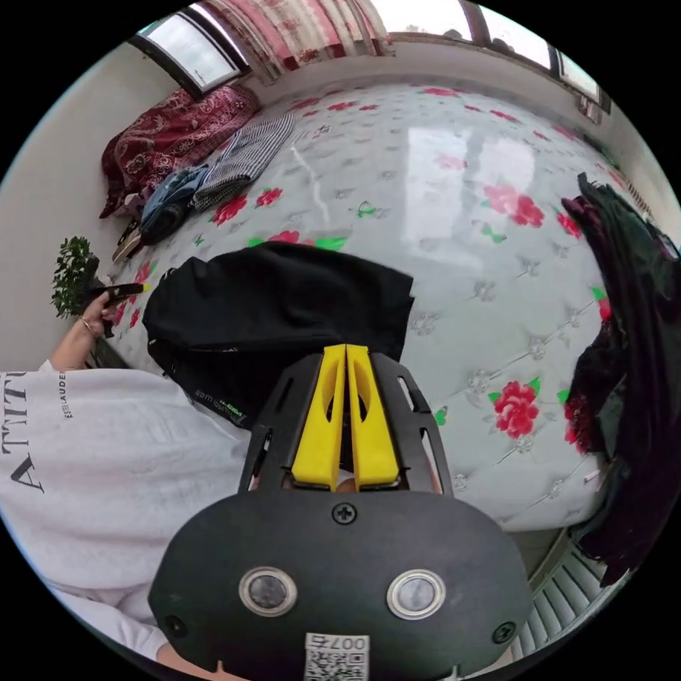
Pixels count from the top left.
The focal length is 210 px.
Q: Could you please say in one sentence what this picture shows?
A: It shows a fisheye view of a black and yellow gripper held over dark clothing on a flower-printed surface, beside a person in a white top.
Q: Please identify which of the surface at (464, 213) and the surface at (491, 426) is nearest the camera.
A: the surface at (491, 426)
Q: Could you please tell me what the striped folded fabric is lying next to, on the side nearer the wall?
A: A dark red patterned cloth
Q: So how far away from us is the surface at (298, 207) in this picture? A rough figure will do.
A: 401 mm
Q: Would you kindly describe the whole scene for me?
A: A wide, shiny surface with a red flower print fills much of a room, with windows and a patterned curtain at the far side. Dark clothing lies in front of the gripper and along the right, while folded fabrics and a dark red patterned cloth are piled at the upper left. A person in a white printed top is at the left, and a black gripper with yellow fingers is in the foreground.
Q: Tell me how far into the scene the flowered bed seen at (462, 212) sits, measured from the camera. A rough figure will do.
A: 298 mm
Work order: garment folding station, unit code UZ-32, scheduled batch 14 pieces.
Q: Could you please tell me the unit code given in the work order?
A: The unit code is UZ-32.
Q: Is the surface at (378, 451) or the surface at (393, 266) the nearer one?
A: the surface at (378, 451)
